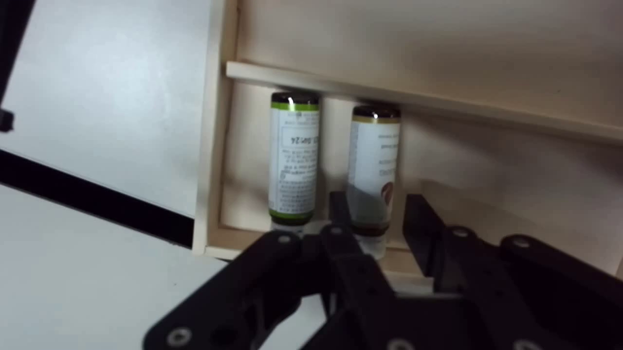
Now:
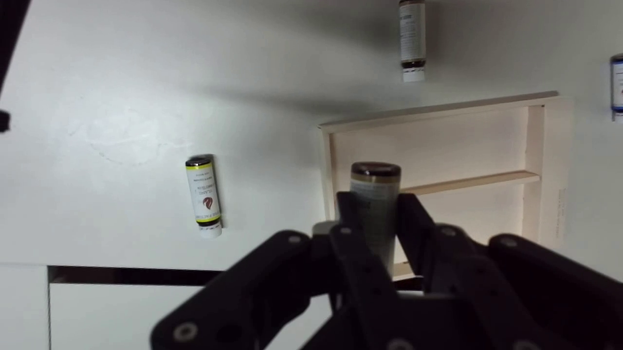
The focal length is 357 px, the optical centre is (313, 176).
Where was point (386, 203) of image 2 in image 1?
moved
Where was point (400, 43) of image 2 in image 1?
out of view
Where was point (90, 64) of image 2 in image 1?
out of view
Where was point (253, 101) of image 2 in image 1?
out of view
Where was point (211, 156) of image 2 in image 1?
out of view
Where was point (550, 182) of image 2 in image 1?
out of view
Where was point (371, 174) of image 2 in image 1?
moved
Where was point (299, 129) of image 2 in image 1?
out of view
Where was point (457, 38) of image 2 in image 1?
out of view
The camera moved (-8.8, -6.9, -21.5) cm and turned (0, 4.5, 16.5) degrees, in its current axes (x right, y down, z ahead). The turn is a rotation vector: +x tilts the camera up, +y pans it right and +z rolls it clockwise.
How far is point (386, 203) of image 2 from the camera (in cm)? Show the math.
Same point in image 1: it moved, so can't triangulate
Depth ≈ 16.1 cm
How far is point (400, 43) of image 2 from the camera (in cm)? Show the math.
Same point in image 1: out of view, so can't triangulate
Depth ≈ 35.9 cm
